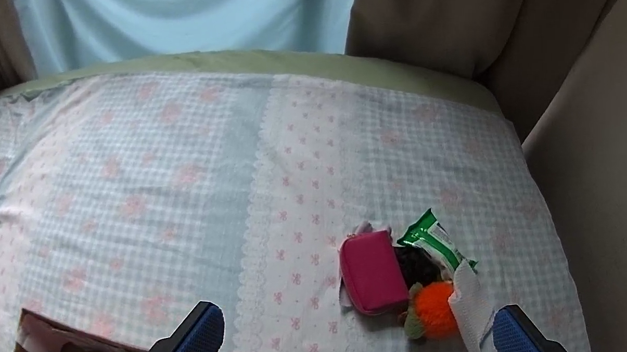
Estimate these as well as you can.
> Ignore everything else; how wide is the orange pom-pom in inches? Return JSON.
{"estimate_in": 1.6}
> How far is the orange pom-pom from me, looking through this camera in inches? Return JSON.
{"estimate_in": 14.3}
> Distance, the orange pom-pom at [433, 310] to the blue checked bedsheet at [106, 203] in inches? Return JSON.
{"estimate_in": 20.8}
